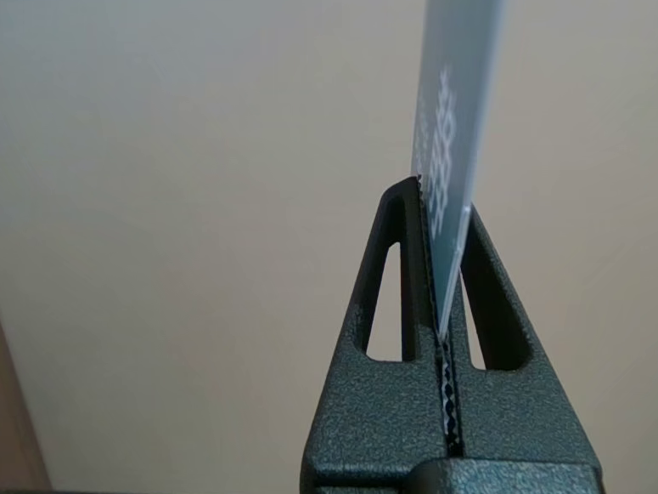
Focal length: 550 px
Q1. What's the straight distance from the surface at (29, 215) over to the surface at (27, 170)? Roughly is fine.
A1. 5 cm

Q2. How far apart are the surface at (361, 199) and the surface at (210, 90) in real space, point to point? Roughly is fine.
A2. 18 cm

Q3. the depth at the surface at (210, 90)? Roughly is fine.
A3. 53 cm

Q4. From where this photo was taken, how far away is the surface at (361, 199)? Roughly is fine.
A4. 57 cm

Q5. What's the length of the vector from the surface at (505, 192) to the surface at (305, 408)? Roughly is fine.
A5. 37 cm

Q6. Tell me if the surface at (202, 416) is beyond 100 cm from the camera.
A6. no

